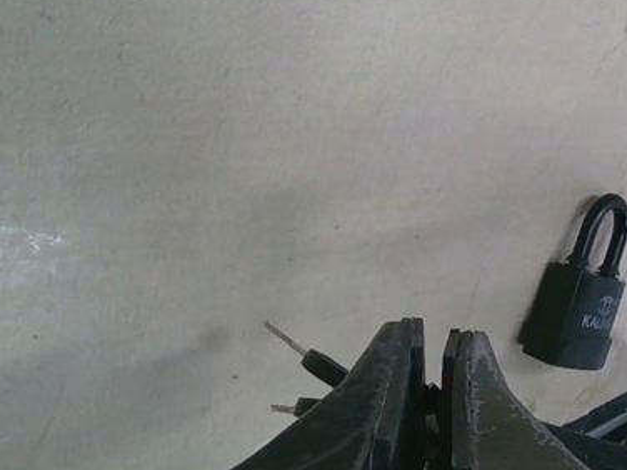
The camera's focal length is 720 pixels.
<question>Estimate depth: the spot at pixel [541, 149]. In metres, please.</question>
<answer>0.306 metres.</answer>
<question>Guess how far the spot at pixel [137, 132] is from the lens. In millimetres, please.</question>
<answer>It's roughly 199 millimetres from the lens.</answer>
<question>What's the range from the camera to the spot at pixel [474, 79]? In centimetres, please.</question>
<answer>The camera is 26.6 centimetres from the spot at pixel [474, 79].</answer>
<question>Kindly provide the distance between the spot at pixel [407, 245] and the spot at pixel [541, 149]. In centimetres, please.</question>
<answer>Just about 8.3 centimetres.</answer>
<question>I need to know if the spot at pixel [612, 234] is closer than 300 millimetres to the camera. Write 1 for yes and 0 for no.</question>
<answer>0</answer>
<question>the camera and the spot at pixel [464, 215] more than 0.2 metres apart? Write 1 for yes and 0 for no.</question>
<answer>1</answer>
